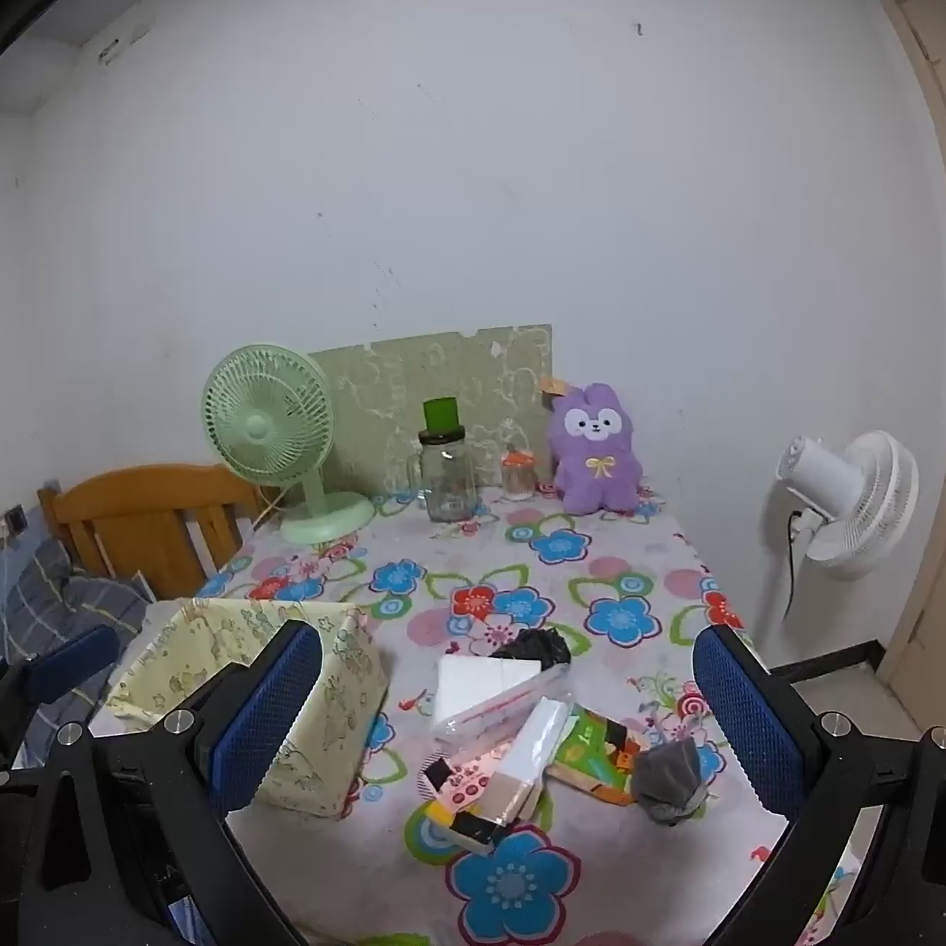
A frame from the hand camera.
If you trim the photo inward from its right edge, which gets cut off first, the purple plush toy or the green fan located at x=265, y=399? the purple plush toy
If the white fan located at x=859, y=494 were slid straight toward the green fan located at x=265, y=399, would it move left or right across the image? left
Which piece, right or left, would the purple plush toy land in if the picture were sliced top to bottom at a point between the white fan located at x=859, y=494 and the purple plush toy? left
